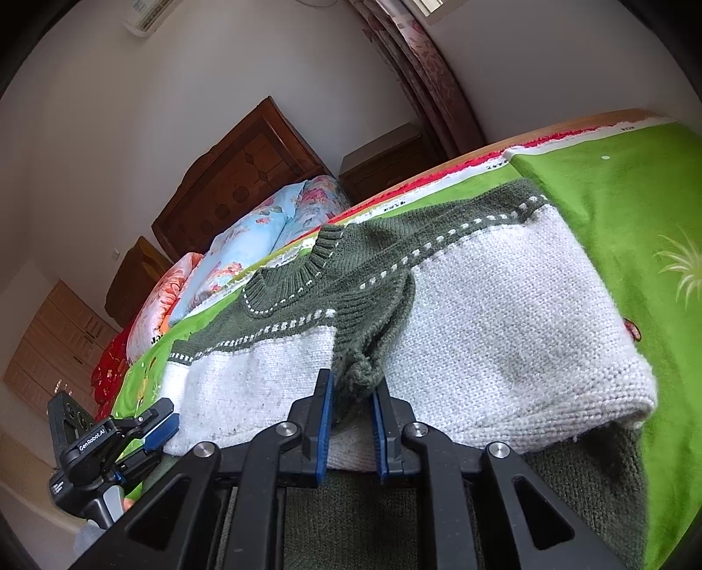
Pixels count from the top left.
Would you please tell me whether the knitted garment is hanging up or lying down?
Lying down.
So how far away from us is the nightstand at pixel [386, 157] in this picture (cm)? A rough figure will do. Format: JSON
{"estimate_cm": 119}
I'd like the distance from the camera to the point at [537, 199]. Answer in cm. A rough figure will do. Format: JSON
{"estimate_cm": 12}
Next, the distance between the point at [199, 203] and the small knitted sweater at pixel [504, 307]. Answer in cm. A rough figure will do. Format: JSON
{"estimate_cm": 207}
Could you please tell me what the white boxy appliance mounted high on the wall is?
It is an air conditioner.
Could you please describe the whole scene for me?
This is a bedroom seen at a tilt, with a dark green and white knitted sweater laid out on a bright green cover in the foreground. A black gripper with blue-edged jaws is at the sweater, and a second gripper is visible on the left. Behind them are floral pillows, a dark wooden headboard, nightstands and a curtain.
